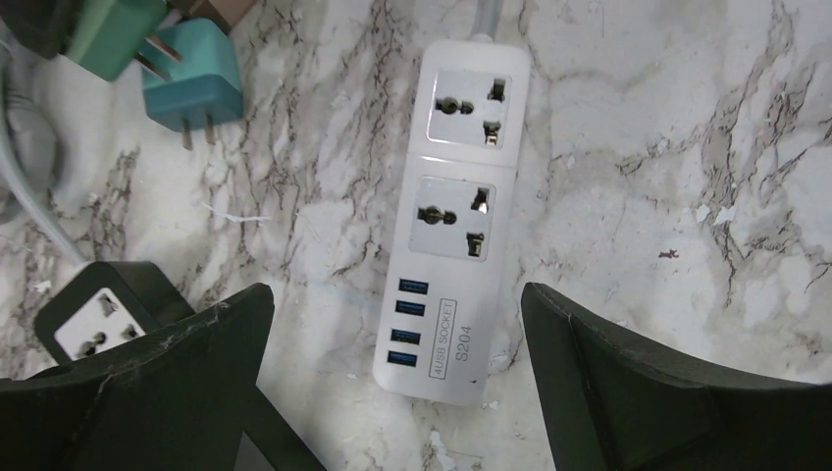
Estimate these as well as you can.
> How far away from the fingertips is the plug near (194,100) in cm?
14.6cm
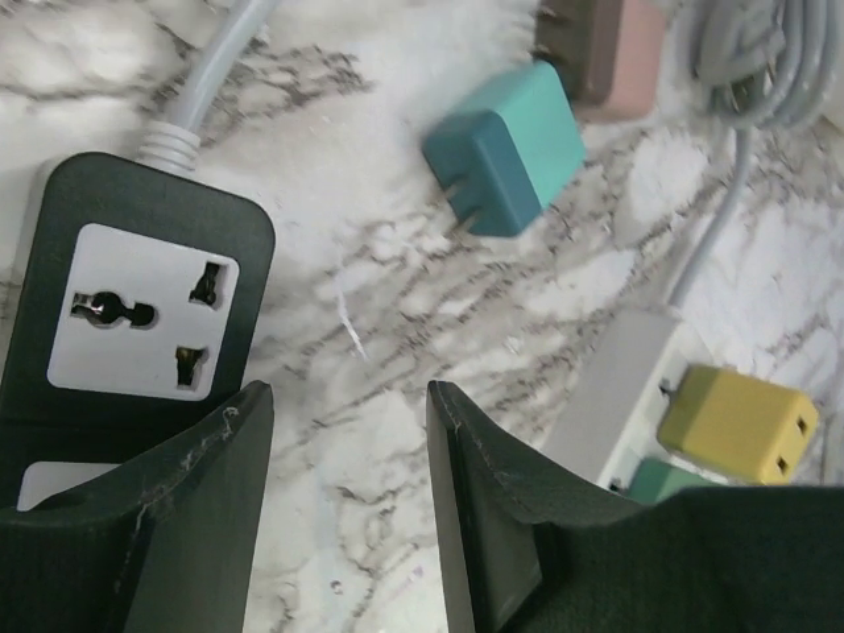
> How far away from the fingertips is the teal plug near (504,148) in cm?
9.0cm
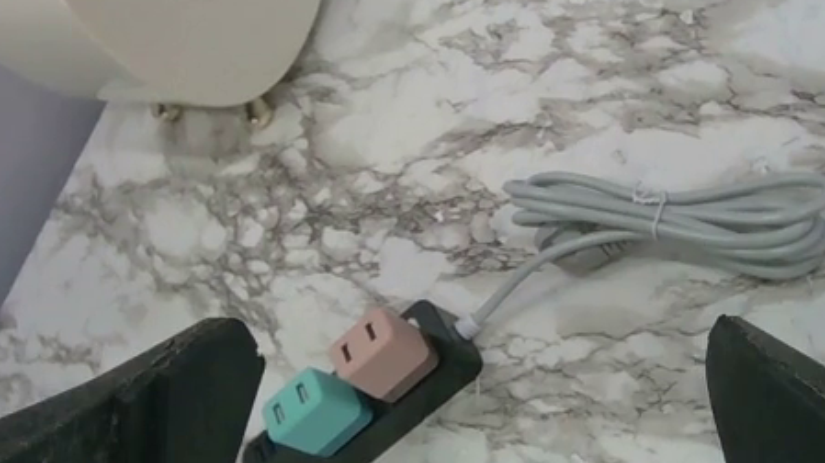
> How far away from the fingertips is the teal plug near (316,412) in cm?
30.0cm
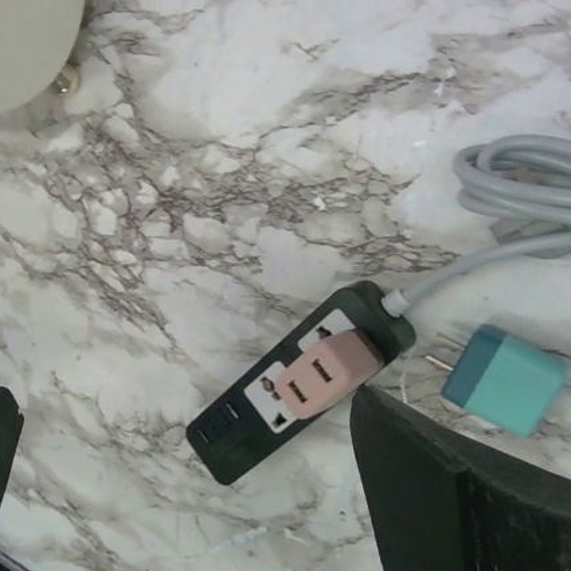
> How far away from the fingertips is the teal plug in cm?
20.4cm
